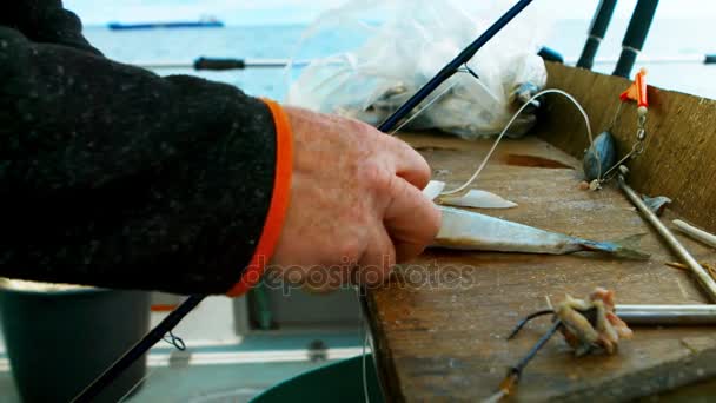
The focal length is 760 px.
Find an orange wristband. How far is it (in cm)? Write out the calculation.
Position in the image: (276, 200)
Opposite edges: (240, 295), (285, 113)
Size in the image = sqrt((285 - 240)**2 + (295 - 113)**2) = 187 px
Actual size ~ 9.4 cm
Distance from the camera = focal length * actual size / size in the image = 760 * 9.4 / 187 = 38.2 cm
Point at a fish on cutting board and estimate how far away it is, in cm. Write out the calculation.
Position in the image: (519, 237)
Opposite edges: (442, 228), (647, 256)
Size in the image = sqrt((647 - 442)**2 + (256 - 228)**2) = 207 px
Actual size ~ 15.2 cm
Distance from the camera = focal length * actual size / size in the image = 760 * 15.2 / 207 = 55.8 cm
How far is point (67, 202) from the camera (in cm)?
35.3
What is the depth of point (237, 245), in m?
0.38
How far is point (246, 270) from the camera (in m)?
0.39
